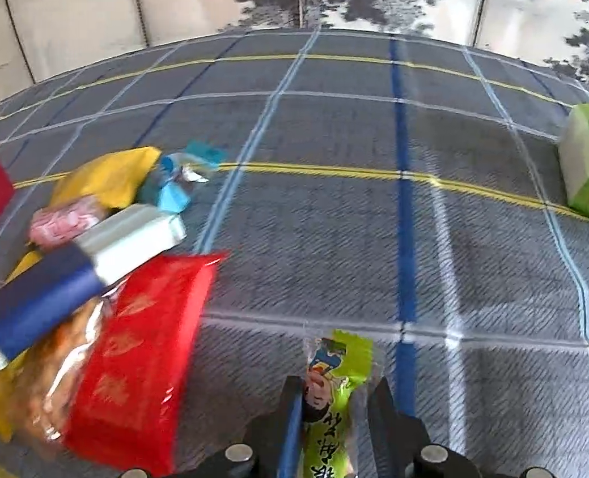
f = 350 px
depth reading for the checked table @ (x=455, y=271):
16 cm
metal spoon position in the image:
not in the image
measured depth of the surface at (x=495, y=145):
23 cm
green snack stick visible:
yep
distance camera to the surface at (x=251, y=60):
36 cm
